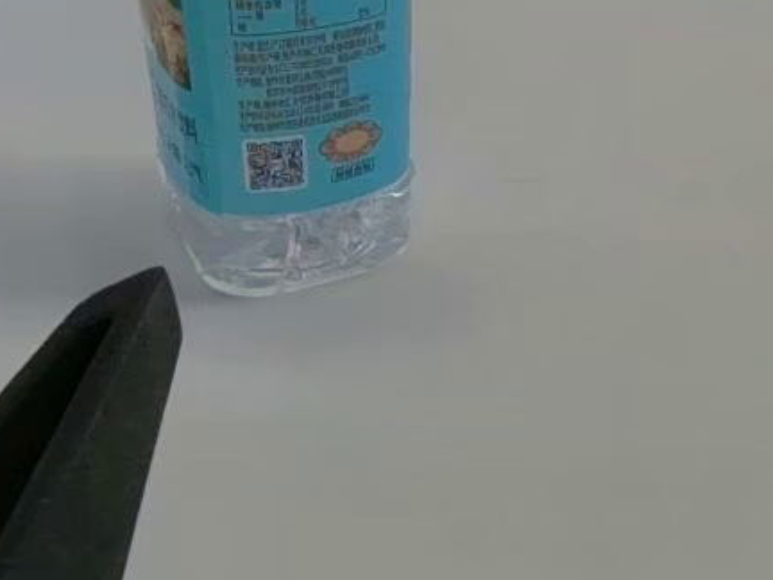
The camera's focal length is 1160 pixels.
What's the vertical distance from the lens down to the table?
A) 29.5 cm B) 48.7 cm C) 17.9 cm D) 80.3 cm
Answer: C) 17.9 cm
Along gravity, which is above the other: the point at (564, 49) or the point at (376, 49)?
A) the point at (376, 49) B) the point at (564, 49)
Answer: A) the point at (376, 49)
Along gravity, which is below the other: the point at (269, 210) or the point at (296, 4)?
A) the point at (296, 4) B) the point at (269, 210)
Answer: B) the point at (269, 210)
